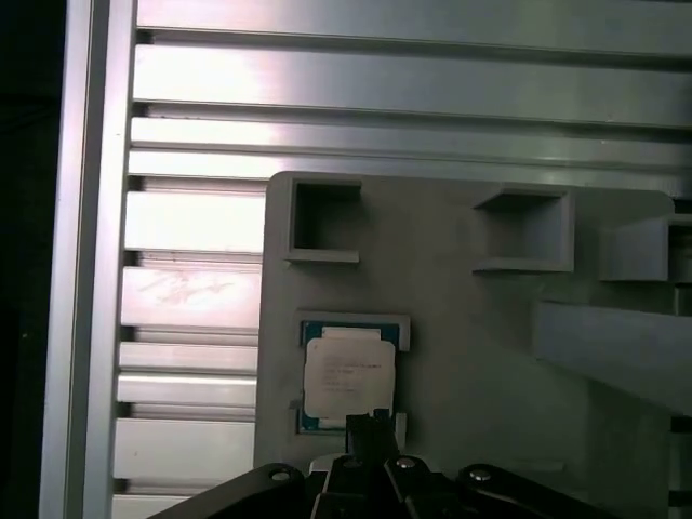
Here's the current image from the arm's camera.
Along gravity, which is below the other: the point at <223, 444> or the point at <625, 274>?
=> The point at <223, 444>
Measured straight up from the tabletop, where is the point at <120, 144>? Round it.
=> 0cm
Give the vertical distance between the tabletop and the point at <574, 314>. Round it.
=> 4cm
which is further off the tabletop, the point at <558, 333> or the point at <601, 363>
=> The point at <601, 363>
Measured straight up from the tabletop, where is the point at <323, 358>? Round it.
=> 2cm
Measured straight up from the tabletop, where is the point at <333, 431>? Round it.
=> 2cm
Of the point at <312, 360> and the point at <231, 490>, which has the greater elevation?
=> The point at <231, 490>
